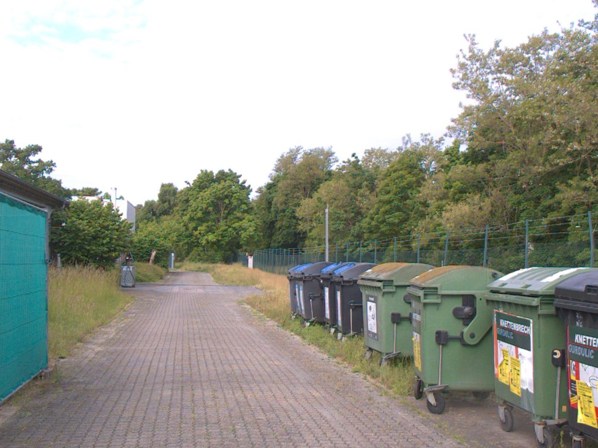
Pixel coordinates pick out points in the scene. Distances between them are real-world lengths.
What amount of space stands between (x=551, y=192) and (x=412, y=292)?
39.7m

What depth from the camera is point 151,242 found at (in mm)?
68571

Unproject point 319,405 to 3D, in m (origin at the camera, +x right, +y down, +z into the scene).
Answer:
(0.21, 1.82, 8.07)

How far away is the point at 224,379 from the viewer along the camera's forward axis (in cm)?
952

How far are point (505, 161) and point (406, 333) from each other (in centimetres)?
3519

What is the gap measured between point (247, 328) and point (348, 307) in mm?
4906

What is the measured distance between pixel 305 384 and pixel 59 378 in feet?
9.79

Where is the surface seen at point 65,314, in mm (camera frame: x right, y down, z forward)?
(-4990, 1835, 16324)

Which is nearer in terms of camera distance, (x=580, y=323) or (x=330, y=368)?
(x=580, y=323)

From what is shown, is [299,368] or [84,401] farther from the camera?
[299,368]

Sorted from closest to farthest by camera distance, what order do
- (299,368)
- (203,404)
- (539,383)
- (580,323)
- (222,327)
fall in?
(580,323)
(539,383)
(203,404)
(299,368)
(222,327)

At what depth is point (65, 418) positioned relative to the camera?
708 cm

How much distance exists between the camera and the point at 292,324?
1818 centimetres

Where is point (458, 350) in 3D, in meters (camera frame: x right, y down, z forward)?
(1.60, 1.21, 7.75)

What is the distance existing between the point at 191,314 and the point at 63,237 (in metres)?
13.5

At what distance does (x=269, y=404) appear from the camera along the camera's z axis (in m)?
7.99

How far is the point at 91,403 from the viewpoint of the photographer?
25.4 feet

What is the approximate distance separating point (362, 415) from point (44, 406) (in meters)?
3.15

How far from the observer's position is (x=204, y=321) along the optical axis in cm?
1999

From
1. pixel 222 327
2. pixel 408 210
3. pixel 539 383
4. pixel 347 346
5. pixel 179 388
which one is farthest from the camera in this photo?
pixel 408 210

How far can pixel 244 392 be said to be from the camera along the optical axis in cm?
864

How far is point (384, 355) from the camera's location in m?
10.7

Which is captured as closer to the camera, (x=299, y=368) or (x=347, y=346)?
(x=299, y=368)
